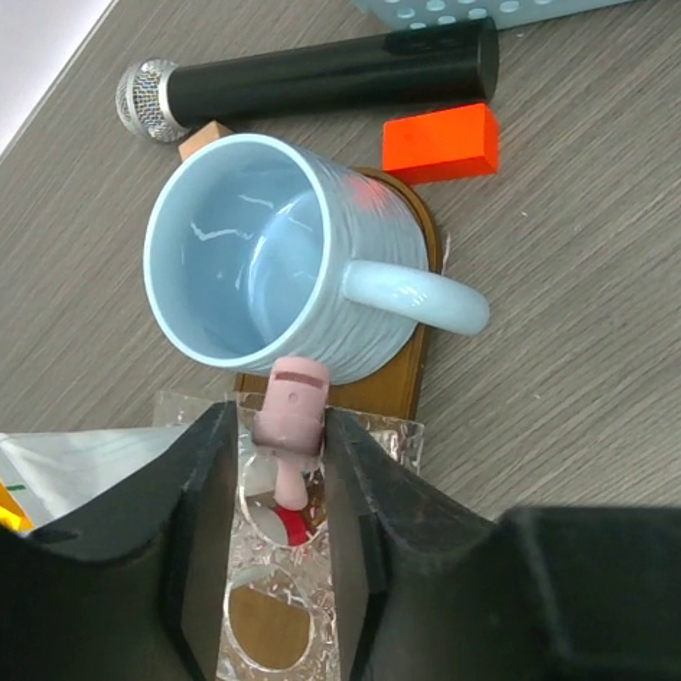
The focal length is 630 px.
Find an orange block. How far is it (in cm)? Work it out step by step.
Position in the image: (439, 145)
Edge pixels: (383, 153), (497, 136)
Apparent span = √((497 - 383)² + (153 - 136)²) = 115 px
Physical span ≈ 5.3 cm
Depth = focal length × physical span / apparent span = 630 × 5.3 / 115 = 29.0 cm
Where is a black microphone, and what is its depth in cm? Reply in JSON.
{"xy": [409, 67], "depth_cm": 29.7}
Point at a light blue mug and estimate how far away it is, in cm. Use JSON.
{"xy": [286, 261], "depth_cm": 31.9}
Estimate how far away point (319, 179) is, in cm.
22.1
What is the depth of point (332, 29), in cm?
35.8
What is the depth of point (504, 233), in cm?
29.6
